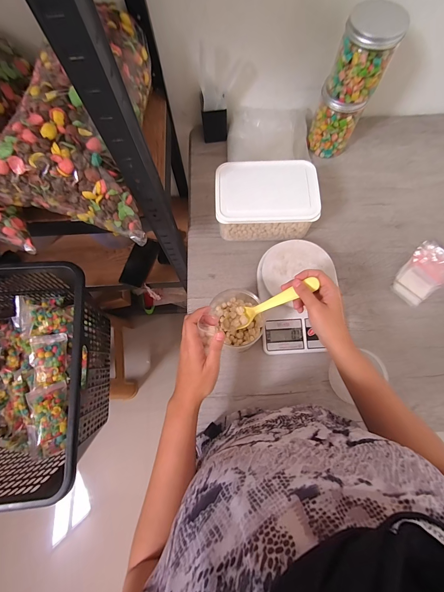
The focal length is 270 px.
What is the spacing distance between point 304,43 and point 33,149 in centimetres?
52.5

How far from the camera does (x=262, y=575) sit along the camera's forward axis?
0.16 m

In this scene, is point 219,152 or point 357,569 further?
point 219,152

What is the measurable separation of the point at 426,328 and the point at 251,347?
1.082ft

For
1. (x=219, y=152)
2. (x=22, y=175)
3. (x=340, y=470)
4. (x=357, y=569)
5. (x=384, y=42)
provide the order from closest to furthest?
(x=357, y=569)
(x=340, y=470)
(x=22, y=175)
(x=384, y=42)
(x=219, y=152)

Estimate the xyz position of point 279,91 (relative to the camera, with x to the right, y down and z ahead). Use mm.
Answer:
(129, -455, 603)

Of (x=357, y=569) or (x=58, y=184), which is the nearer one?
(x=357, y=569)

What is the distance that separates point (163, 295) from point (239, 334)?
2.515 feet

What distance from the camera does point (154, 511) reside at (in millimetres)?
314

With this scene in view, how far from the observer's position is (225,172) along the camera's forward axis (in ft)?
1.65

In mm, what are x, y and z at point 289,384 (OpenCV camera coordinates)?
(121, 158, 484)

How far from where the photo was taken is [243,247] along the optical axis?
0.57 metres

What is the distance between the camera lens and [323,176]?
60.5cm

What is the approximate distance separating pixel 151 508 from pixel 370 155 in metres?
0.80

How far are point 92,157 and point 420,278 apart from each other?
0.59 metres

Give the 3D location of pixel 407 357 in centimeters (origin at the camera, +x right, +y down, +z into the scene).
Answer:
(33.8, 11.2, 49.3)

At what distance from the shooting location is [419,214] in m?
0.58

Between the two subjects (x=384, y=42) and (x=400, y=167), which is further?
(x=400, y=167)

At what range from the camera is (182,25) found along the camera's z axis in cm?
50.0

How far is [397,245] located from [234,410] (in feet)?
1.52

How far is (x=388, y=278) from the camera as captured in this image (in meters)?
0.53

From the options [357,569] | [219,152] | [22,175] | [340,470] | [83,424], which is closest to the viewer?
[357,569]

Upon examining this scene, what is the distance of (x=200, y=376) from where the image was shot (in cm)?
35.1
